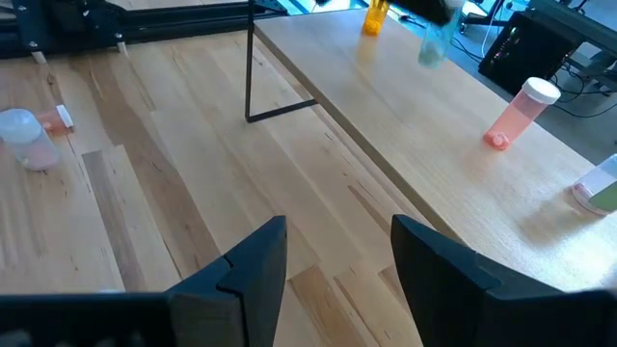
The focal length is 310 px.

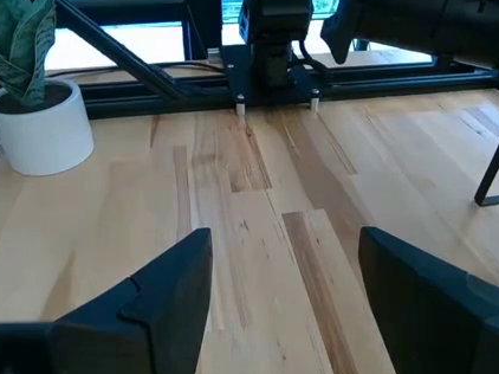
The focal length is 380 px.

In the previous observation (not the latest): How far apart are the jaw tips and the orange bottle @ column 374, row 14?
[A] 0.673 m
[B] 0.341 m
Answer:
B
